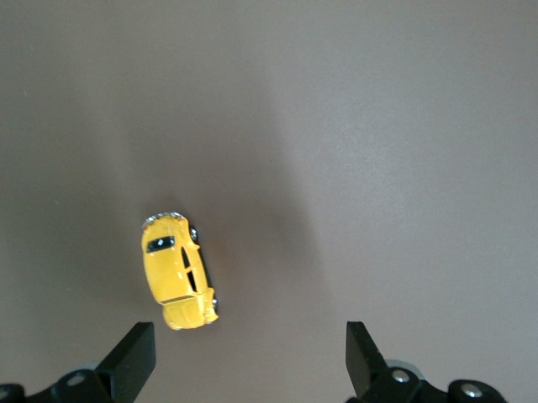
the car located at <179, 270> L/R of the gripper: left
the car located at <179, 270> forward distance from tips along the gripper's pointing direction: 10.9 cm
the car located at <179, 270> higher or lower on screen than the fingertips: higher
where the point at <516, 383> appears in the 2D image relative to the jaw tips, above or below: below
